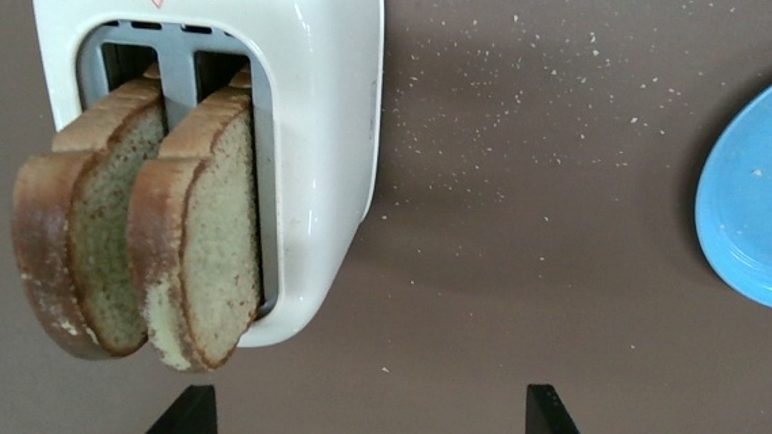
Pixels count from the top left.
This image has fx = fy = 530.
1. Give the distance from the end effector fingertips to the blue plate at 768,181. Give it in cm. Return JSON.
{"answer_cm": 34.5}
2. Give the distance from the end effector fingertips to the slice at 71,194. Give it in cm. Return JSON.
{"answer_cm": 12.4}
